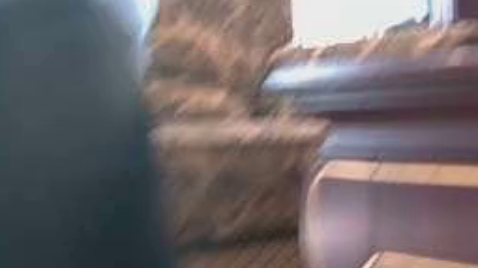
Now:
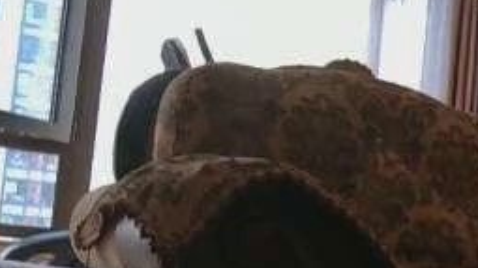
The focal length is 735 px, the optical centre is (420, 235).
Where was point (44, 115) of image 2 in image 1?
out of view
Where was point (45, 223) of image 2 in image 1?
out of view
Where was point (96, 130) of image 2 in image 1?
out of view
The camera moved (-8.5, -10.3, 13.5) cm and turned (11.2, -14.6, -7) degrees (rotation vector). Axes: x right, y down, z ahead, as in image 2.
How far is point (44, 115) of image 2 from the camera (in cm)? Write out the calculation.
Match in image 1: out of view, so can't triangulate
Estimated depth ~ 305.3 cm
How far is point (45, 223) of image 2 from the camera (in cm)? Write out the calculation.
Match in image 1: out of view, so can't triangulate
Estimated depth ~ 309.1 cm
